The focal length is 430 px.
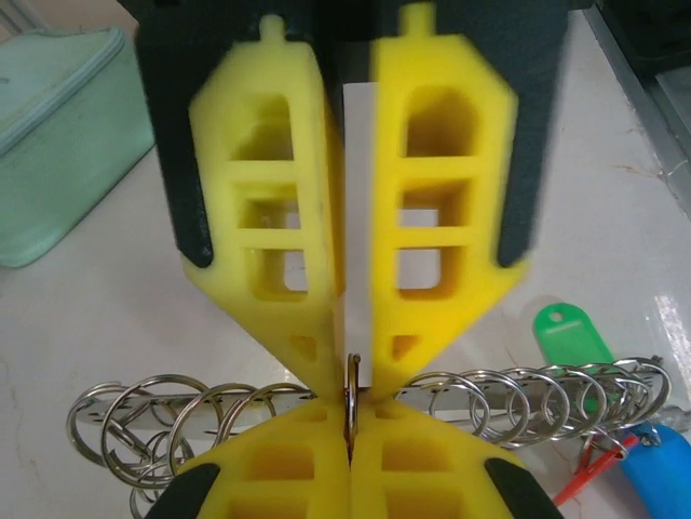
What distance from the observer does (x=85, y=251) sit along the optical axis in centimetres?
34.7

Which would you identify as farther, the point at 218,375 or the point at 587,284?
the point at 218,375

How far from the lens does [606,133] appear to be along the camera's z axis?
0.764 feet

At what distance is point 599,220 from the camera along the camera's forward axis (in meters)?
0.205

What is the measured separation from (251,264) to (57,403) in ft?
0.861

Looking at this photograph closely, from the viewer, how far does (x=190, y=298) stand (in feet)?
0.891

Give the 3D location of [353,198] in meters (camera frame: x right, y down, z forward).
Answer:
(0.005, -0.039, 0.273)

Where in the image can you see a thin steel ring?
(353, 403)

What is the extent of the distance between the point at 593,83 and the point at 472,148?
0.828ft

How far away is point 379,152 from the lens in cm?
6.1

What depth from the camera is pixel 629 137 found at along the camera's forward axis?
22.6 cm

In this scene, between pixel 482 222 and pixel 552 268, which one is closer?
pixel 482 222

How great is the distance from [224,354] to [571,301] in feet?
0.587

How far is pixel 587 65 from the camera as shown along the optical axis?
0.268 meters

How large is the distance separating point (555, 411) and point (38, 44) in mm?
547

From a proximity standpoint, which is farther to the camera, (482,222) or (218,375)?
(218,375)

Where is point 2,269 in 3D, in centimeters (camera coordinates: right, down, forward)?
(-30.6, 1.0, 37.4)

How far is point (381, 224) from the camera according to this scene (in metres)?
0.065
